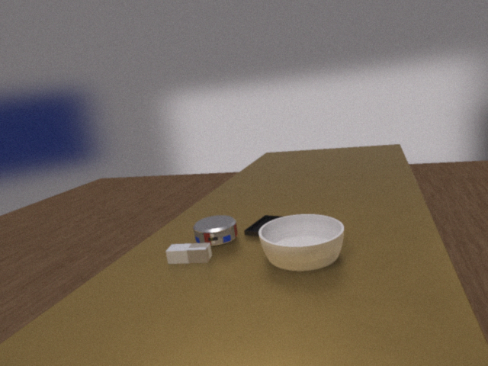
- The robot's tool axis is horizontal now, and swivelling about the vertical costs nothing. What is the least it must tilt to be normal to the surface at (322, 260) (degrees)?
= 17
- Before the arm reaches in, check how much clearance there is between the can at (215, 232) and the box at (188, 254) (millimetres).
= 35
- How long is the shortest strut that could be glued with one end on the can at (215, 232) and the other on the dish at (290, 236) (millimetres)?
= 78
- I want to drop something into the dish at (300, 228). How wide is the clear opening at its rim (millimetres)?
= 131
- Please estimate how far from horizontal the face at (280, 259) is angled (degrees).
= 74
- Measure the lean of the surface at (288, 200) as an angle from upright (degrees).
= 90
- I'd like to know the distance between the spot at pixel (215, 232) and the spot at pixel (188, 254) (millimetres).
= 73
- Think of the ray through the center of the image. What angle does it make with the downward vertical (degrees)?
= 76
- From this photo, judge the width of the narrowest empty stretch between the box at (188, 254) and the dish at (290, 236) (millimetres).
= 92
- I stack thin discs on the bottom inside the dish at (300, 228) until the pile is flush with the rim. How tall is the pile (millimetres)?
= 39
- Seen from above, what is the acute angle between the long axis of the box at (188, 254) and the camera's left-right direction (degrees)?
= 10
